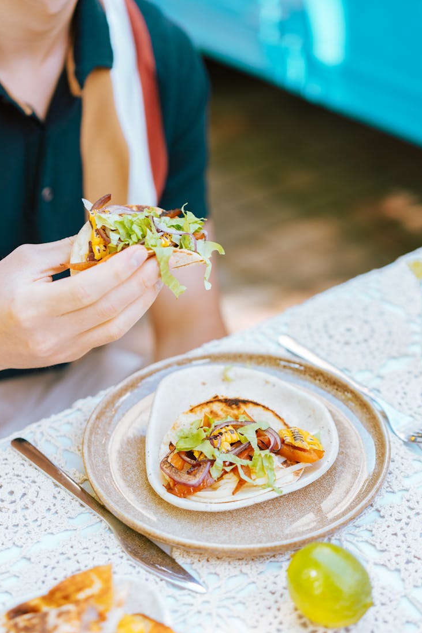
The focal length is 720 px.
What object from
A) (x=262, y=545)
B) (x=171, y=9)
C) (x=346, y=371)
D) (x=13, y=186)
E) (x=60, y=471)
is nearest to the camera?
(x=262, y=545)

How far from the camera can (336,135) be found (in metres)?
4.16

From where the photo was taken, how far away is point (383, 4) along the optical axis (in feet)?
9.42

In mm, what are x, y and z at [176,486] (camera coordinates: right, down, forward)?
(-38, 187, 793)

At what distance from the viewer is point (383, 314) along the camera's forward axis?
121cm

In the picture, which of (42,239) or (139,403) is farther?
(42,239)

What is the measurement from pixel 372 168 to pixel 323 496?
3194mm

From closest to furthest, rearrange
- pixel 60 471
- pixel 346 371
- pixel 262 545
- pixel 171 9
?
pixel 262 545 → pixel 60 471 → pixel 346 371 → pixel 171 9

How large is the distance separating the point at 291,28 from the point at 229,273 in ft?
4.27

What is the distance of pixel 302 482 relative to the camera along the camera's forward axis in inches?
31.3

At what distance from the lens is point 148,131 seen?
5.06ft

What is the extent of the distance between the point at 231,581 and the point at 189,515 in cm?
9

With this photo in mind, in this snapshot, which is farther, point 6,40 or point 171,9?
point 171,9

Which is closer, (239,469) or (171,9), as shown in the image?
(239,469)

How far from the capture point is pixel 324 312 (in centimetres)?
122

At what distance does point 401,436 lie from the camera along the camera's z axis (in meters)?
0.92

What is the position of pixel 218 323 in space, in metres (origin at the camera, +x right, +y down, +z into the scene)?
(0.02, 0.02, 1.68)

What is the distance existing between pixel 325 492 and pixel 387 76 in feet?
8.32

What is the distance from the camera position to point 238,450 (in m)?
0.82

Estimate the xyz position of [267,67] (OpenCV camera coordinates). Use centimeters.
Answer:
(29, -127, 369)

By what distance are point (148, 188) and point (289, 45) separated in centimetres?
226

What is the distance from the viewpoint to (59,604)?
68 centimetres

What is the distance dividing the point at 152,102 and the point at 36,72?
274 millimetres
